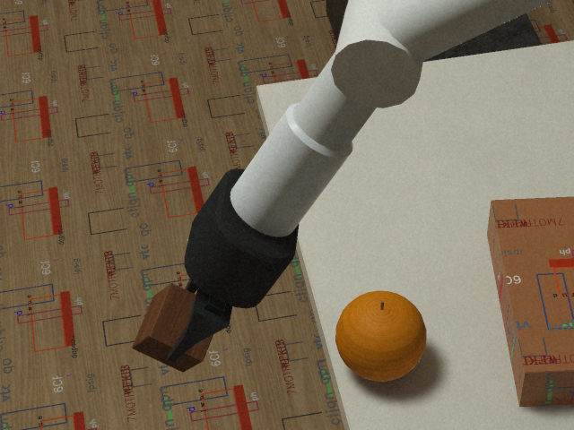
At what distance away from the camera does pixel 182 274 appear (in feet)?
8.047

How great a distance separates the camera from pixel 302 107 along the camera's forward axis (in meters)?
0.875

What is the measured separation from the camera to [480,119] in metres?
1.533

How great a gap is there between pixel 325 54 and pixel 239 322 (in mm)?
710

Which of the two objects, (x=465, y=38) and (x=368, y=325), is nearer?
(x=465, y=38)

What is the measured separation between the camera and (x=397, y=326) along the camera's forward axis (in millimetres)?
1246

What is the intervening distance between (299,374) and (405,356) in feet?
3.480

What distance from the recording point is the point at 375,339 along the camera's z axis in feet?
4.077

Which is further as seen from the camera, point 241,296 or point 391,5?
point 241,296

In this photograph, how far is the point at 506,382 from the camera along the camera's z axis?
4.234ft

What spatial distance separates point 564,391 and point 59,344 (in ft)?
4.137

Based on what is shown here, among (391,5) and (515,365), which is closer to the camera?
(391,5)

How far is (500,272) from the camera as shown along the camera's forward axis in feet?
4.395

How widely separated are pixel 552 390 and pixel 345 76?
20.46 inches

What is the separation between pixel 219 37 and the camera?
9.497 ft

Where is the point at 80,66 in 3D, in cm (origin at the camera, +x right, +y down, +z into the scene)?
(-41.3, -29.7, 284.0)

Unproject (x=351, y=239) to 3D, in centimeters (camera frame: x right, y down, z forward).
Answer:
(6.4, 2.5, 141.6)
